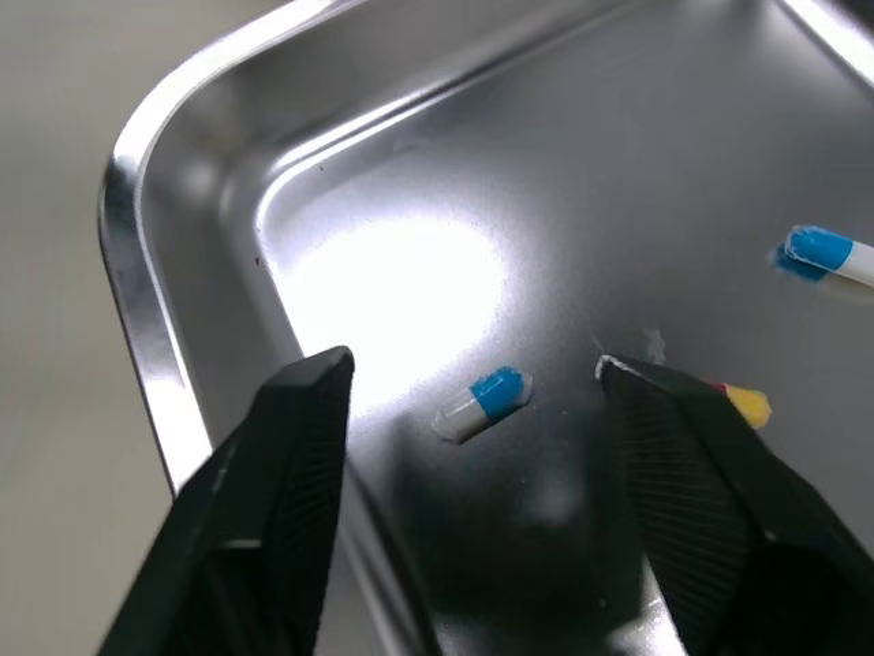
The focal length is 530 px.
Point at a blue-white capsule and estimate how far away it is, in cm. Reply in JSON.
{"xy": [478, 402], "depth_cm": 12.2}
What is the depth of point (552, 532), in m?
0.11
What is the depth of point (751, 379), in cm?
11.8
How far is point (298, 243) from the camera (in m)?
0.14
